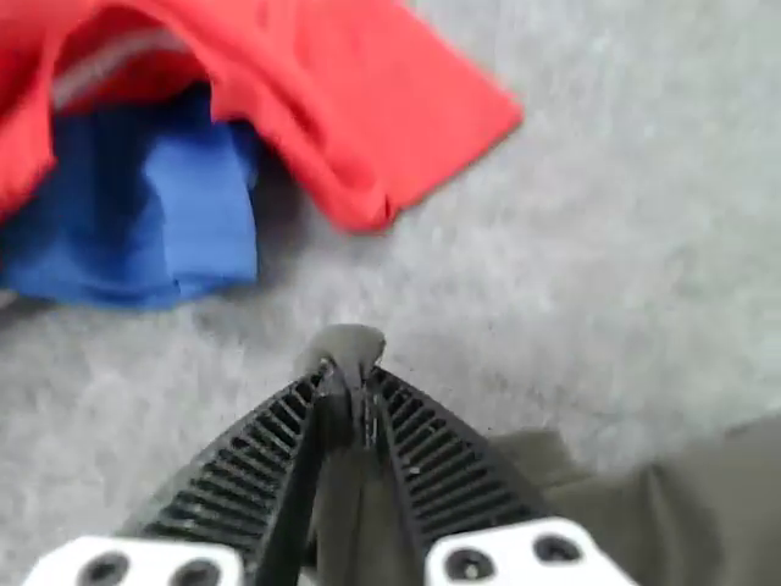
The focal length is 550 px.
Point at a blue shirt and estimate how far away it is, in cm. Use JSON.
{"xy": [136, 208], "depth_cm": 19.7}
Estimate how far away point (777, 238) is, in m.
0.237
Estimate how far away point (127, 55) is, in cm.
19.0
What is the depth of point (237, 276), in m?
0.173
